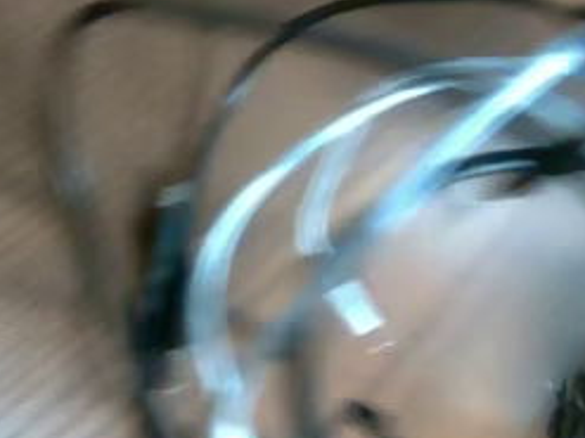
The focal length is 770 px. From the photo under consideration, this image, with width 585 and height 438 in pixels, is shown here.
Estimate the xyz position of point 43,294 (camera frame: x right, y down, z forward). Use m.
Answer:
(-0.072, 0.022, 0.219)

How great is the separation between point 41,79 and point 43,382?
0.088 meters

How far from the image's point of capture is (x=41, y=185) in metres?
0.218

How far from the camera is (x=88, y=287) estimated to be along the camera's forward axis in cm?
23.0

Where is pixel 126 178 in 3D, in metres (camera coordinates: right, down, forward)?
(-0.053, -0.013, 0.241)

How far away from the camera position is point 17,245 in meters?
0.212

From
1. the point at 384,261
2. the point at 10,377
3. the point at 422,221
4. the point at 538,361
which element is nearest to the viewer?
the point at 10,377

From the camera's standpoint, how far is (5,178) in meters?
0.210

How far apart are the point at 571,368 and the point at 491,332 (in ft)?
0.305

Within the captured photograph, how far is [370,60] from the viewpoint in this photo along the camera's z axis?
1.115 ft

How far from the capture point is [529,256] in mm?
440

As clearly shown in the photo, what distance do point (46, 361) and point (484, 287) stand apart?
9.77 inches

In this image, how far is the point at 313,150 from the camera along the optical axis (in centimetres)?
30.9

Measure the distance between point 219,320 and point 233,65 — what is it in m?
0.092

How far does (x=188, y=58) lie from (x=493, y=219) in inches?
8.34

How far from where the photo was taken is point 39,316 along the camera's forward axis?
0.713ft

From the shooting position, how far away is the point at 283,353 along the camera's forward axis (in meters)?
0.293

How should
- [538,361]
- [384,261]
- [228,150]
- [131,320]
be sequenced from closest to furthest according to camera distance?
[131,320] < [228,150] < [384,261] < [538,361]

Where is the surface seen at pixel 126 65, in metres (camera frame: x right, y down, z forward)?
(-0.054, -0.050, 0.242)

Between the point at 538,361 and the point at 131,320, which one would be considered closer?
the point at 131,320

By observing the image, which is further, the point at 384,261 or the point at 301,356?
the point at 384,261

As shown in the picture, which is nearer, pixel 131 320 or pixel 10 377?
pixel 10 377

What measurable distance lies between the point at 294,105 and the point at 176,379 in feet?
0.376
